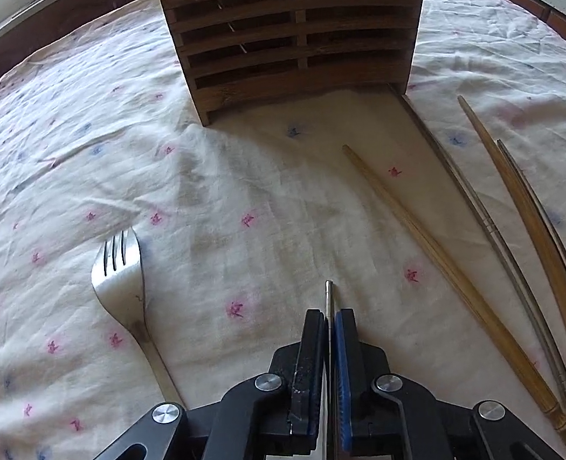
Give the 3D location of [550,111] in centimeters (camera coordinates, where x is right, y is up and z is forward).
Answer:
(20.4, 9.5, 18.5)

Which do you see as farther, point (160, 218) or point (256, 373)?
point (160, 218)

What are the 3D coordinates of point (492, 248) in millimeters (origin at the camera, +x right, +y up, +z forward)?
(99, -9, 135)

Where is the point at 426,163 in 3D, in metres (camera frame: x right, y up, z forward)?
(0.077, 0.037, 0.166)

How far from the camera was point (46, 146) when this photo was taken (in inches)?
8.78

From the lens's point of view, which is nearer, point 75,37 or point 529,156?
point 529,156

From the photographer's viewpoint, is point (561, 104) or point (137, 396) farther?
point (561, 104)

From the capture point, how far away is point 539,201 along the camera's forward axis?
0.146 m

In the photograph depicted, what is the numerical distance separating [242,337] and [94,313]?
0.248 ft

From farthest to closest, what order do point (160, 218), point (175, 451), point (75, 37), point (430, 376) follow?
point (75, 37) > point (160, 218) > point (430, 376) > point (175, 451)

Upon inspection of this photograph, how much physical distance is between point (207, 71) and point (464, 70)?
198 mm

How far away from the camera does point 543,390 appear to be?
0.094 metres

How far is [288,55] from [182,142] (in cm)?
8.1

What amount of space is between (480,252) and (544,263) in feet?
0.123

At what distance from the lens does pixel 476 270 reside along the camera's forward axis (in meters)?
0.130

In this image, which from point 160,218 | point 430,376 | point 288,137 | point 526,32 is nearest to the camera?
point 430,376

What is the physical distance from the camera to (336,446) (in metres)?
0.100

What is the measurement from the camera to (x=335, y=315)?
11.6 centimetres

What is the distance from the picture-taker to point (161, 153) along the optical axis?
19.1cm

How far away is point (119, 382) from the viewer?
0.120 metres

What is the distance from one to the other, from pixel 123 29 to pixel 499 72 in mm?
439

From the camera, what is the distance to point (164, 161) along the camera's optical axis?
0.612 feet

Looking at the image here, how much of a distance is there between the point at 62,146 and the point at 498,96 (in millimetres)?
338
